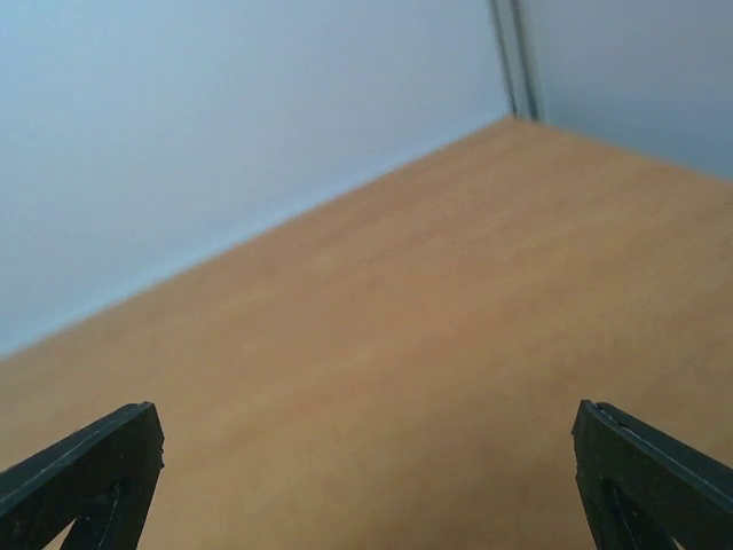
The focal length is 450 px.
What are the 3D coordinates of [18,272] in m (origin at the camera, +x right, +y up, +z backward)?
(-0.367, -0.001, -0.475)

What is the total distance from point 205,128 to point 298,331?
0.847ft

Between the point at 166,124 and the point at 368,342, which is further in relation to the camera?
the point at 166,124

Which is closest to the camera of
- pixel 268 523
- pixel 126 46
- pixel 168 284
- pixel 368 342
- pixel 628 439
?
pixel 628 439

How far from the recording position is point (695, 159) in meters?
0.320

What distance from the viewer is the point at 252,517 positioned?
0.690 feet

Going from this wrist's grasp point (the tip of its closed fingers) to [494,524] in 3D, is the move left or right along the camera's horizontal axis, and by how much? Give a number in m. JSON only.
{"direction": "right", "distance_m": 0.049}

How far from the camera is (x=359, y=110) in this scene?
1.599 feet

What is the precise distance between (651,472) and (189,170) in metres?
0.482

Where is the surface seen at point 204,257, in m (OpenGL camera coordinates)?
(-0.184, 0.017, -0.520)

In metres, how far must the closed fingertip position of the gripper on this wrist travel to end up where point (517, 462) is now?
0.119

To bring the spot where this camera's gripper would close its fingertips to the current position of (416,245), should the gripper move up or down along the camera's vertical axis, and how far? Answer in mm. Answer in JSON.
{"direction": "up", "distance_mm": 54}

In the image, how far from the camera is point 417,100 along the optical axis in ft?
1.634

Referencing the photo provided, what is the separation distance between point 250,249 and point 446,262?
234 millimetres

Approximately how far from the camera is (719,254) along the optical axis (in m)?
0.234

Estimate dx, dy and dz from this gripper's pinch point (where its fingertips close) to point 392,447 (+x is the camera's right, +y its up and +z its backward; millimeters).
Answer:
(13, -50, -118)

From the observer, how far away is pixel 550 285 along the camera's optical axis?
0.263 metres

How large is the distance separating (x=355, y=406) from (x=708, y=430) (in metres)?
0.155

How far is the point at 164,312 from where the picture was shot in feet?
1.412

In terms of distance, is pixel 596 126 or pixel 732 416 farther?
pixel 596 126

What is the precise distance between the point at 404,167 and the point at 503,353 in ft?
1.026

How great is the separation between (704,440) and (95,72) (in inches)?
20.05

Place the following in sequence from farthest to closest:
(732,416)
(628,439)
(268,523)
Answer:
1. (268,523)
2. (732,416)
3. (628,439)

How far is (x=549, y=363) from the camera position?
219mm

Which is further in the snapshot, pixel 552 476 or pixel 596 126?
pixel 596 126

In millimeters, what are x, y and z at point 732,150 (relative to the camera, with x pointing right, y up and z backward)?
(241, 79, -291)

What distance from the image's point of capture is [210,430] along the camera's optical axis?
0.271 m
